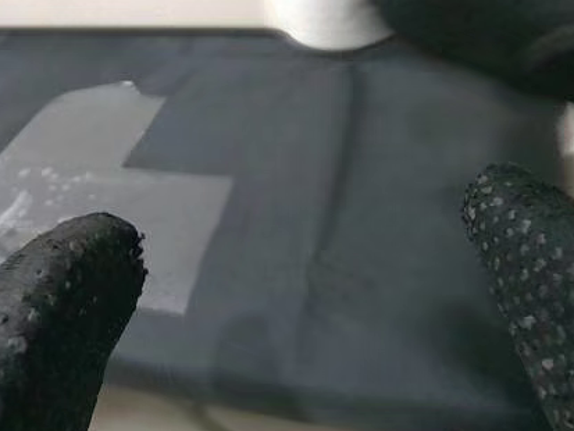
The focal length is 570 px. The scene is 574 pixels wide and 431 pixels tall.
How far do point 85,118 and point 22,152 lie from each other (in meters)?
0.036

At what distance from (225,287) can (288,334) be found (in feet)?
0.098

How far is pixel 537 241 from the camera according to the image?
0.083m

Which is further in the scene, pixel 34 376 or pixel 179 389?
pixel 179 389

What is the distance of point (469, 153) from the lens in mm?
238

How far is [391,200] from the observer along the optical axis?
22.2cm

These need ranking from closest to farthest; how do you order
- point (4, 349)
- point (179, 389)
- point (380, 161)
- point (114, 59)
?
point (4, 349) < point (179, 389) < point (380, 161) < point (114, 59)

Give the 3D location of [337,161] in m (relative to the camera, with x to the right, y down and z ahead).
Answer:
(0.021, -0.023, 0.244)

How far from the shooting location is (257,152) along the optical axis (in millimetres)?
256

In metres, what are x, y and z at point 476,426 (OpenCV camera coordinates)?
(0.052, 0.058, 0.160)

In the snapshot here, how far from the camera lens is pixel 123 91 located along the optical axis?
309mm

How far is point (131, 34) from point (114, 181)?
149mm

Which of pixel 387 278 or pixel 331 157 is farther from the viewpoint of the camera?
pixel 331 157

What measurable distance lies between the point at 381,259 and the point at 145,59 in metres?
0.209

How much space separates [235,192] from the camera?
0.236 m

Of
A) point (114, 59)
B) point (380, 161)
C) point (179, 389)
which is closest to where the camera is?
point (179, 389)

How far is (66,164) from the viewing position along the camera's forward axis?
0.267 metres

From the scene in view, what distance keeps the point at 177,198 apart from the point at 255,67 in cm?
11.2

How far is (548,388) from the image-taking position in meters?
0.079

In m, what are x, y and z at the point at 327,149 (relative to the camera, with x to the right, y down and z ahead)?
(0.018, -0.030, 0.252)

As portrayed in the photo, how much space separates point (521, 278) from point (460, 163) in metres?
0.156

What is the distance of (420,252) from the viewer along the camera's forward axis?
200mm

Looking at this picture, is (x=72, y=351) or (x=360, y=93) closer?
(x=72, y=351)
